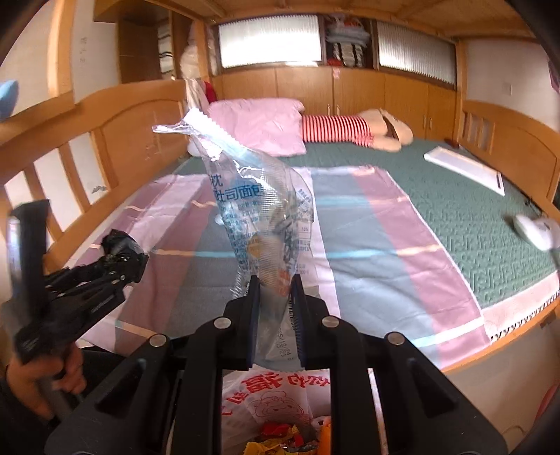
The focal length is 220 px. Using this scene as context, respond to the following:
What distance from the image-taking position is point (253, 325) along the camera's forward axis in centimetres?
8.0

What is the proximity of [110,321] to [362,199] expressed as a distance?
690 mm

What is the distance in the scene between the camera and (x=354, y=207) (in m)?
0.552

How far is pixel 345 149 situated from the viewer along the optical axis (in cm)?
98.7

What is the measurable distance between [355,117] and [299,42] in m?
0.716

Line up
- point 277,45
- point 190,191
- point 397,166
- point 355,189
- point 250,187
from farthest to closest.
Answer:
point 277,45
point 397,166
point 190,191
point 355,189
point 250,187

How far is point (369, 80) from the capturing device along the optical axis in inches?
44.69

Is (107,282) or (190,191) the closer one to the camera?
(107,282)

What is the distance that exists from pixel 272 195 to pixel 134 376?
100 mm

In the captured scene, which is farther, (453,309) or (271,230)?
(453,309)

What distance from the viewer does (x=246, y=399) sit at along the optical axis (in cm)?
21.1

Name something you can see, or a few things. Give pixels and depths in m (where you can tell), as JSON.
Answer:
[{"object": "white trash bag", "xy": [277, 396], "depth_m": 0.222}, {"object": "flat white box", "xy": [466, 168]}, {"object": "wooden headboard", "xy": [88, 140]}, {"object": "clear plastic bread wrapper", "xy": [259, 210]}, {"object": "pink pillow", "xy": [259, 126], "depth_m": 0.958}, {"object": "striped plush toy", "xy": [350, 130], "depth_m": 1.049}]

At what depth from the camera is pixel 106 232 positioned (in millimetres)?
519

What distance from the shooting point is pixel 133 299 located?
342 mm

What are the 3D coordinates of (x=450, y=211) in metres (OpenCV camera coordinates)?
(0.534, -0.048, 0.510)

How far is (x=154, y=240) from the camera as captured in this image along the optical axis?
1.618 ft

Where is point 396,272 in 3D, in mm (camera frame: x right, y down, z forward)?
(227, 87, 361)

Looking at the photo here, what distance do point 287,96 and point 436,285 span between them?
141.3cm
